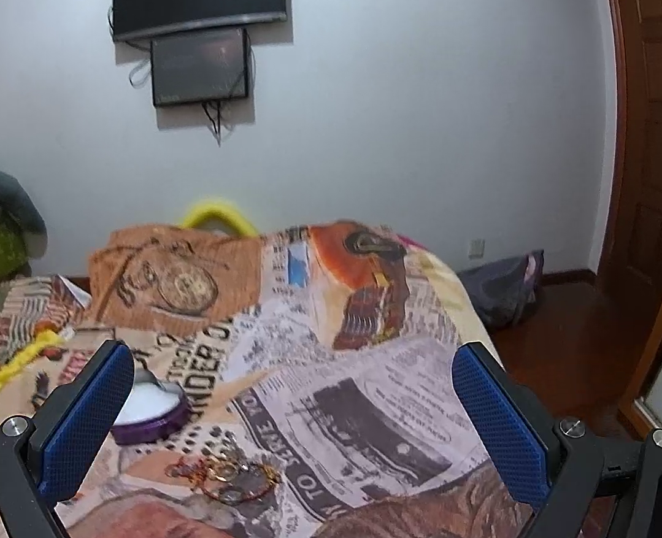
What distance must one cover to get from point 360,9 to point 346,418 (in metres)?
1.510

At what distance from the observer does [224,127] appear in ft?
4.656

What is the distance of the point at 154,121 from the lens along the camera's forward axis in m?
1.368

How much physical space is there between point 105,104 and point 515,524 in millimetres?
1789

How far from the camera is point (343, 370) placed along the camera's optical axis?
45.4 centimetres

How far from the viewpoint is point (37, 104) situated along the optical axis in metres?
1.234

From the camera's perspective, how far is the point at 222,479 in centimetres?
27.7

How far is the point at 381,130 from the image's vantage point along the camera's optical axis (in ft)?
4.910

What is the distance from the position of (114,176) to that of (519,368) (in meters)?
1.891

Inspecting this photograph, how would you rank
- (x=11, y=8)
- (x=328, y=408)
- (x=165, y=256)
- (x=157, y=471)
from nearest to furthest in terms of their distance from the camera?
(x=157, y=471) < (x=328, y=408) < (x=165, y=256) < (x=11, y=8)

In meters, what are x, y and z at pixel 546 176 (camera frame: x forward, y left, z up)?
(1.663, -1.111, 0.438)

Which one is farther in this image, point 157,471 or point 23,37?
point 23,37

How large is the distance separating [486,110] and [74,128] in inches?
73.32

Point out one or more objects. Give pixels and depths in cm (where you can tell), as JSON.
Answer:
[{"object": "tin", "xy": [151, 415], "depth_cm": 36.9}, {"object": "wooden door", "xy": [658, 129]}]

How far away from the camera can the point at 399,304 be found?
695 millimetres

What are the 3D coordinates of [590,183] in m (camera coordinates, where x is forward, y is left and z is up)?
(1.705, -1.458, 0.434)

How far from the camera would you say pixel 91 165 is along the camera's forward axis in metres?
1.396

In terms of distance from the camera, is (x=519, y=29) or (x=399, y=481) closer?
(x=399, y=481)
